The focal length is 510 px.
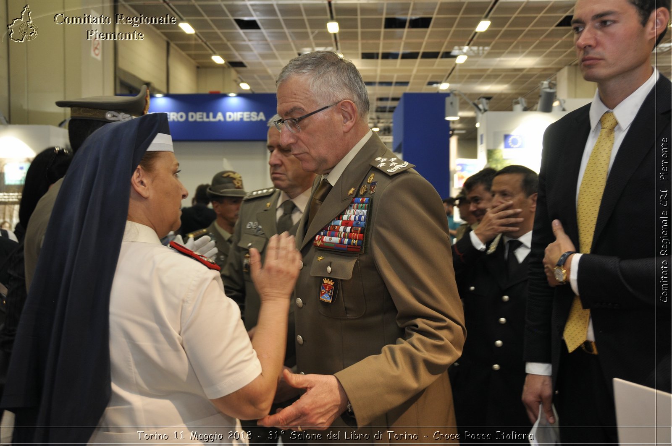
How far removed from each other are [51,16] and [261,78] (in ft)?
30.8

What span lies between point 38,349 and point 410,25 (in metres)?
10.1

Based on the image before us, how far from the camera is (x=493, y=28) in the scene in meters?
10.2

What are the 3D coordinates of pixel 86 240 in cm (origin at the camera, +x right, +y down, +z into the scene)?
(-58, 4, 117)

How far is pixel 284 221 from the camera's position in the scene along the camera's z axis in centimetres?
279

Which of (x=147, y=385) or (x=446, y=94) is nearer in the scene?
(x=147, y=385)

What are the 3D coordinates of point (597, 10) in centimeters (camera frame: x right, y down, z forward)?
(74, -60, 143)

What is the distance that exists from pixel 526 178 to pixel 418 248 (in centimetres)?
129

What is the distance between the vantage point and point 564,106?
8320 mm

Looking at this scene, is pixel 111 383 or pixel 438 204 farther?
pixel 438 204

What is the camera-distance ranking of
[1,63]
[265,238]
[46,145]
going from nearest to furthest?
[265,238] < [1,63] < [46,145]

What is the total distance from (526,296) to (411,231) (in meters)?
1.09

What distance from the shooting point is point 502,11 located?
30.6 feet

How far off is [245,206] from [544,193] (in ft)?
6.02

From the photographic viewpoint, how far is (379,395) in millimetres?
1305

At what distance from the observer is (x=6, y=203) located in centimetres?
603

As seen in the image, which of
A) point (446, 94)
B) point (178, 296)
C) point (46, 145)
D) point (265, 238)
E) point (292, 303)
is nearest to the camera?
point (178, 296)

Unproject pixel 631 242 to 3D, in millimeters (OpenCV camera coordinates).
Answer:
(808, 53, 1385)

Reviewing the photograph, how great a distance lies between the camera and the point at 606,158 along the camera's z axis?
58.9 inches

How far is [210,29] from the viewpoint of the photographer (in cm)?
1052

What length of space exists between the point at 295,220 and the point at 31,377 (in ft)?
5.54

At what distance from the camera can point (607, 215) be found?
1.42 meters
